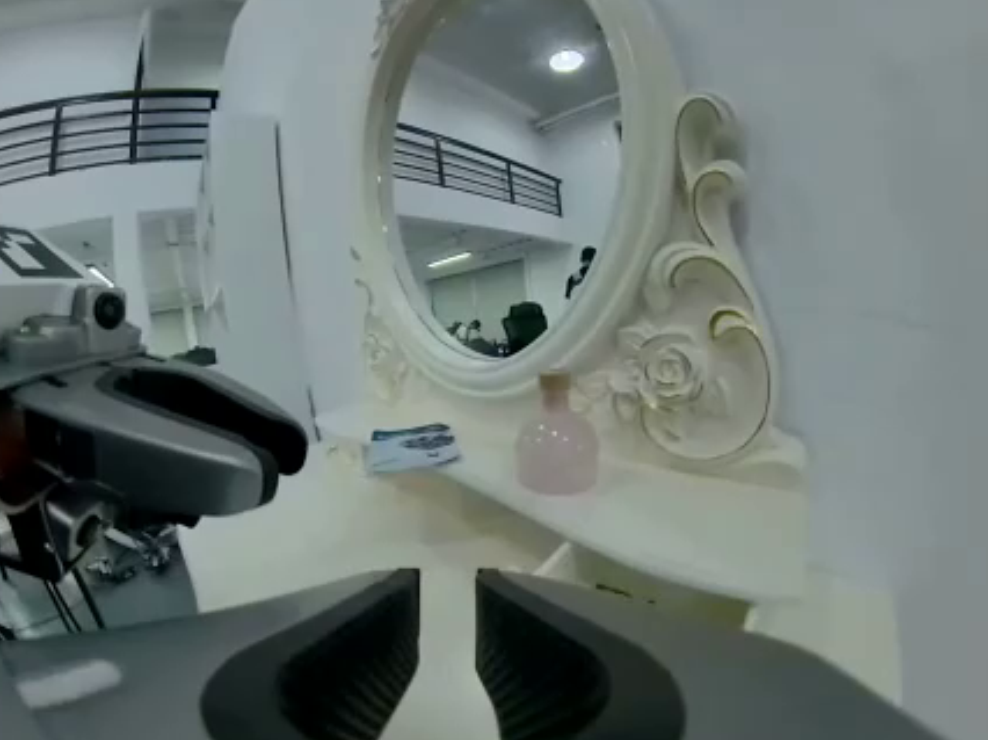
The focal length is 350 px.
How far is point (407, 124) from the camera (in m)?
0.512
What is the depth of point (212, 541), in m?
0.423
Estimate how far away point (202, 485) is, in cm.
9.8
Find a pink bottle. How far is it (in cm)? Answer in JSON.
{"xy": [557, 439], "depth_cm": 29.5}
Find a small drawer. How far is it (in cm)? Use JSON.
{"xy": [634, 585], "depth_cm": 20.7}
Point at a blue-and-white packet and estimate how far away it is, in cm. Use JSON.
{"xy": [411, 446], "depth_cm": 44.5}
